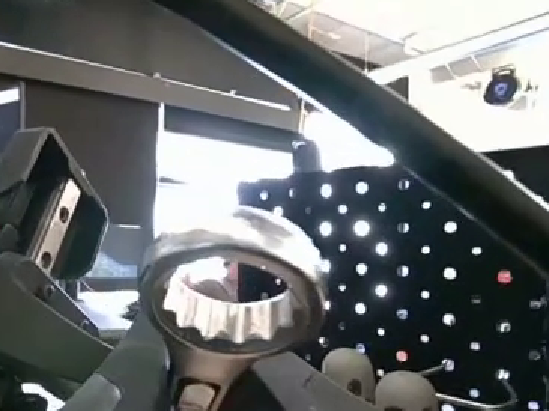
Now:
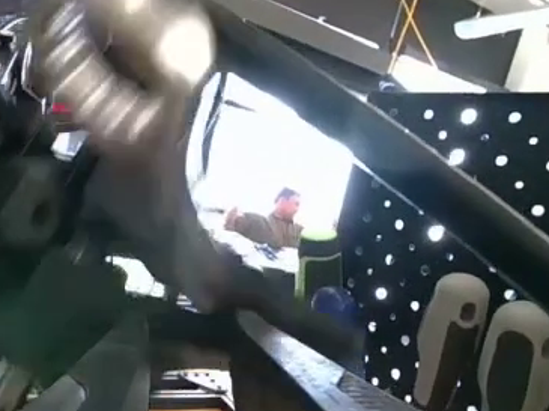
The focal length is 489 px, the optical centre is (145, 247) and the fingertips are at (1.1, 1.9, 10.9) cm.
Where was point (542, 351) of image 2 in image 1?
out of view
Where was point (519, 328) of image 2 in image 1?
[398, 403]
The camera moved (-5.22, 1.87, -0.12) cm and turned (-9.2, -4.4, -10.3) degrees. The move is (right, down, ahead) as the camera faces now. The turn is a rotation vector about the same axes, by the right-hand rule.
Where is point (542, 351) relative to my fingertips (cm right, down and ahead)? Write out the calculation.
Match in image 1: out of view, so can't triangulate
Depth ~ 22.4 cm
Right of the camera ~ 18.4 cm
Down from the camera ~ 4.8 cm
From the fingertips = (right, down, depth) - fingertips = (18.4, 4.8, 22.4) - (1.1, 1.9, 10.9) = (17.3, 2.9, 11.5) cm
Between the fingers? no
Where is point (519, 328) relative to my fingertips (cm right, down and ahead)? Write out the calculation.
Match in image 1: (398, 403)
Lens distortion: small
Corrected for the turn = (398, 403) rotated by (9.2, 4.4, 10.3) degrees = (409, 370)
Parallax in x = 409 - 519 = -110 px
Pixels from centre = 409 - 145 = 264 px
Depth = (focal length * move right - pixels from centre * move ahead) / parallax = (489 * (-5.22) - 264 * (-0.12)) / (-110) = (-2552.58 - (-31.68)) / (-110) = -2520.9 / (-110) = 22.9 cm
Right of the camera ~ 17.7 cm
Down from the camera ~ 3.8 cm
From the fingertips = (right, down, depth) - fingertips = (17.7, 3.8, 22.9) - (1.1, 1.9, 10.9) = (16.6, 1.9, 12.0) cm
Between the fingers? no
